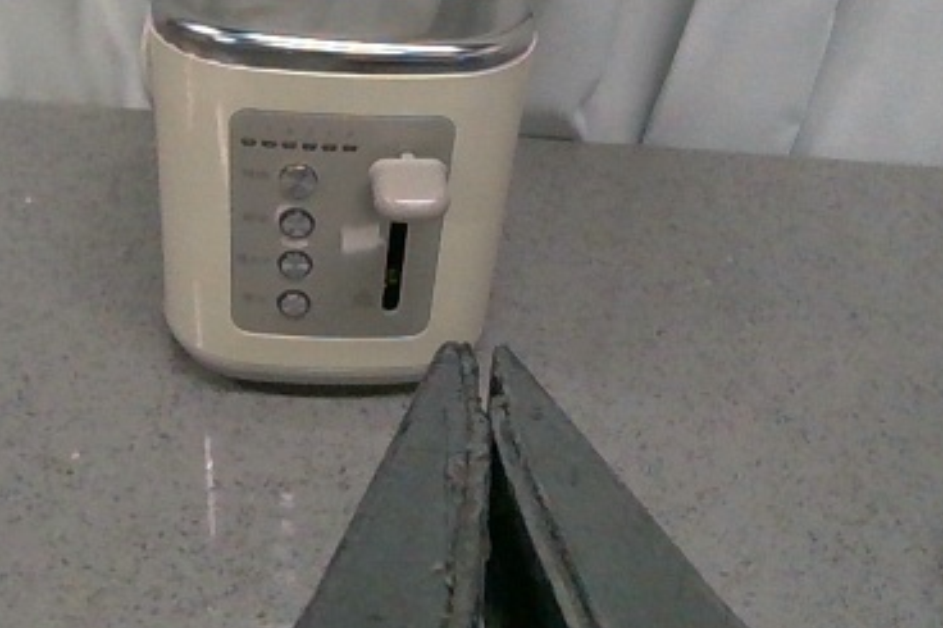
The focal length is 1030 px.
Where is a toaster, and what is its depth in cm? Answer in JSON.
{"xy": [342, 34], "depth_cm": 36.9}
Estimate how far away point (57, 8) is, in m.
0.653
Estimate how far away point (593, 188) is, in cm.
64.1
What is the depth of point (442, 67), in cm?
37.1
